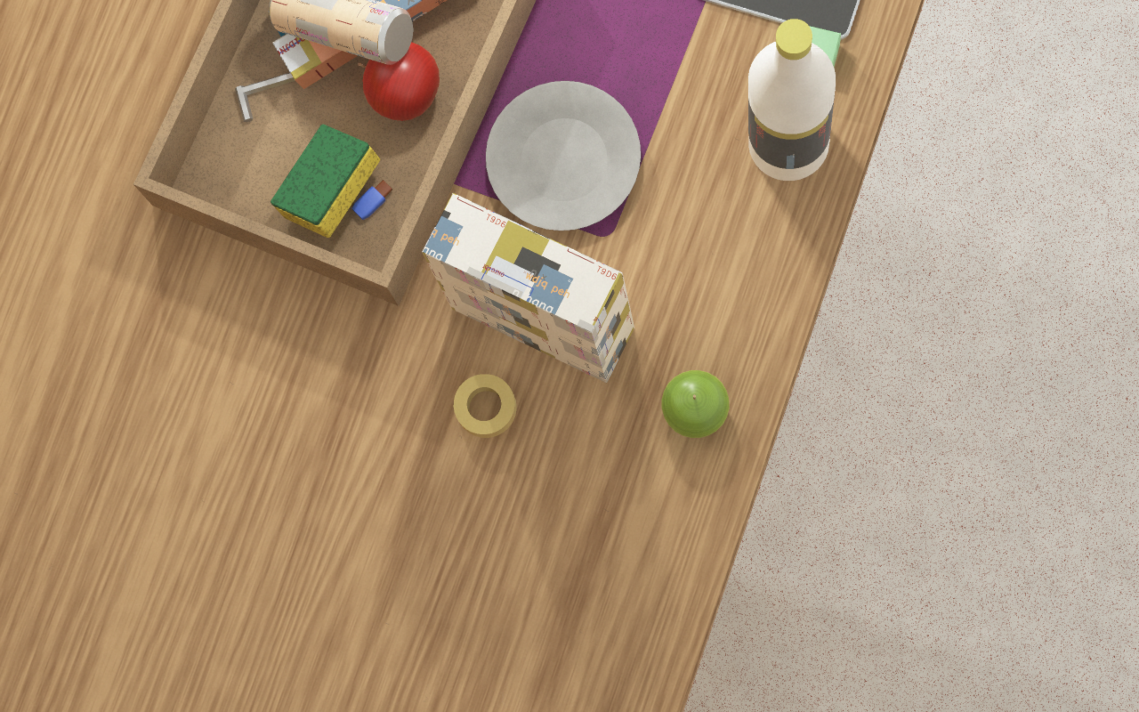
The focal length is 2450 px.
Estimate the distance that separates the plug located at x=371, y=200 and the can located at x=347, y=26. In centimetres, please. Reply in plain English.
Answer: Roughly 17 cm in a straight line.
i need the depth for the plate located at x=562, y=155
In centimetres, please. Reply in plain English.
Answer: The depth is 232 cm.
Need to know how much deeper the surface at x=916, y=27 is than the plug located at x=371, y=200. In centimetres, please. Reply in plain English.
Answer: Depth difference is 79 cm.
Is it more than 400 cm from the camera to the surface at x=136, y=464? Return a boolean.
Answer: false
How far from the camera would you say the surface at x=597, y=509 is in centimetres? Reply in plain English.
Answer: 225 cm or so.
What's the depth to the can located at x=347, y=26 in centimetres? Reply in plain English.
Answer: Around 225 cm.
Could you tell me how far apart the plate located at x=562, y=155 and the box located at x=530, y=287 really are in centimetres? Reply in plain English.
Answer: About 28 cm, straight-line.
